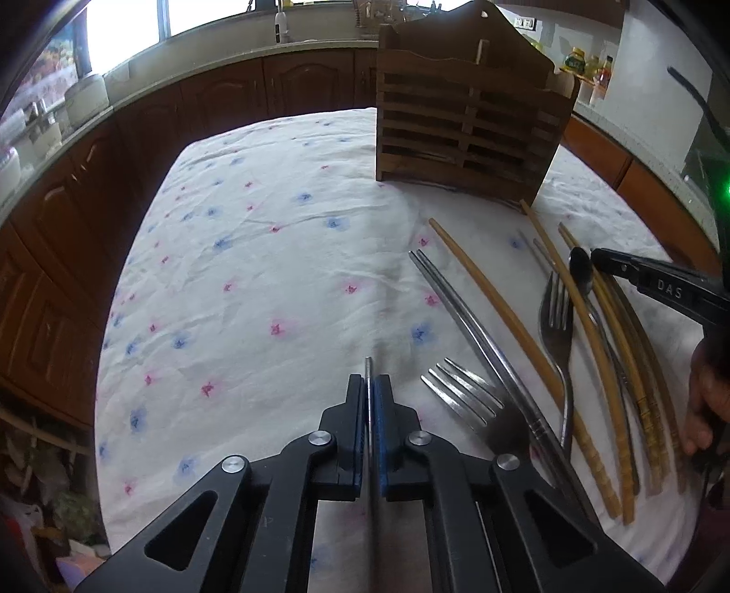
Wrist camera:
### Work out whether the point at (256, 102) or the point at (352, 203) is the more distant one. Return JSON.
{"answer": "point at (256, 102)"}

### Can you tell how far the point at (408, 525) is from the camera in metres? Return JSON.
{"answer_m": 0.116}

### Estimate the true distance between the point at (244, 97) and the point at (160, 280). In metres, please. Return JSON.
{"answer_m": 1.049}

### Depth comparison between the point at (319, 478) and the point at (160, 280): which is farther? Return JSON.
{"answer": "point at (160, 280)"}

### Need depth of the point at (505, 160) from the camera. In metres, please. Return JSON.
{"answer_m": 0.230}

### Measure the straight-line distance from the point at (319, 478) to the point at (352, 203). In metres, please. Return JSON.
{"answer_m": 0.235}

